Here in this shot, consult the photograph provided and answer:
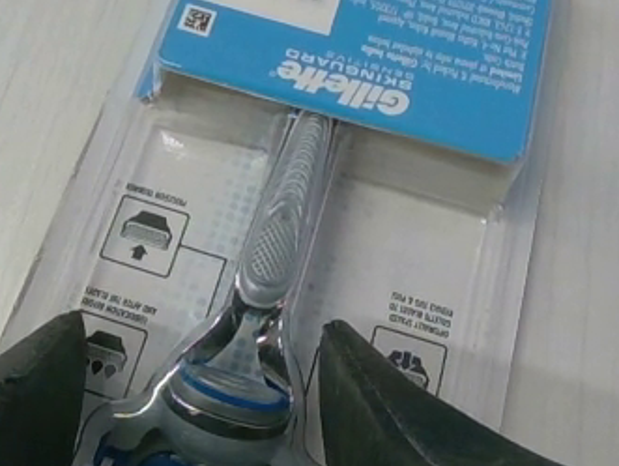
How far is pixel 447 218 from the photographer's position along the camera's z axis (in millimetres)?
175

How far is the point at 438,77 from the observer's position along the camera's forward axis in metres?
0.16

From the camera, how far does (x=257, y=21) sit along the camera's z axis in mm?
160

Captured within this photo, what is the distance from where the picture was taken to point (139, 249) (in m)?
0.16

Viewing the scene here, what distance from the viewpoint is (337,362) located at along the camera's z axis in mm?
124

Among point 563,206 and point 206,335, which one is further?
point 563,206

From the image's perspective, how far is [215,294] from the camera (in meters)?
0.16

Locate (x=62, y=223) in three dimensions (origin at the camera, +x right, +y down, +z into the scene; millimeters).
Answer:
(-54, -2, 157)

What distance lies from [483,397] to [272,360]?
0.05 meters

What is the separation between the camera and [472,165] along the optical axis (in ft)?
0.54

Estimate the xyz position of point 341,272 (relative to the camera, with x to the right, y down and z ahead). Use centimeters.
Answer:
(0.7, 0.9, 16.5)

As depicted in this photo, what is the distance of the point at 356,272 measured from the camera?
166mm

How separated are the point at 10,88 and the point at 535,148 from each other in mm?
127

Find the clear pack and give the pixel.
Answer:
(333, 173)

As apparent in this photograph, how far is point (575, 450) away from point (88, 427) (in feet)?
0.33

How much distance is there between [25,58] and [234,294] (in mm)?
80

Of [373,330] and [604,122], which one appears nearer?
[373,330]

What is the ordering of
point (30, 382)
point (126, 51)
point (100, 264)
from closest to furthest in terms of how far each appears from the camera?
1. point (30, 382)
2. point (100, 264)
3. point (126, 51)
